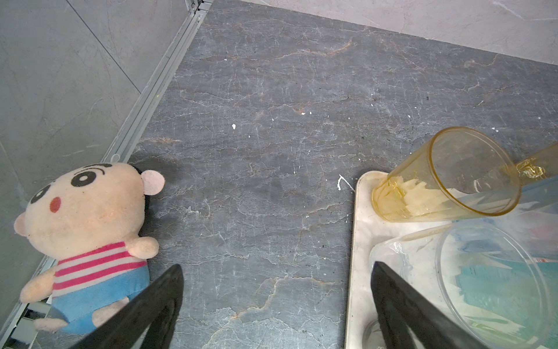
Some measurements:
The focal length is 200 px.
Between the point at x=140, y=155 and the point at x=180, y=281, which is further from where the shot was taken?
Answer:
point at x=140, y=155
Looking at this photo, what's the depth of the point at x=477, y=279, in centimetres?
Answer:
15.9
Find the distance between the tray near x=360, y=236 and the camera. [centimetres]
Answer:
28.7
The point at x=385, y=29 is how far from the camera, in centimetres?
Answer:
45.6
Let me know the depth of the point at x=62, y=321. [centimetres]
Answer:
18.4
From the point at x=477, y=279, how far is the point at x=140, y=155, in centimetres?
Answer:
43.3
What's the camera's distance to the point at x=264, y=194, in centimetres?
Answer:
30.5
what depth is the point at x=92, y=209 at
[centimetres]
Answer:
20.6
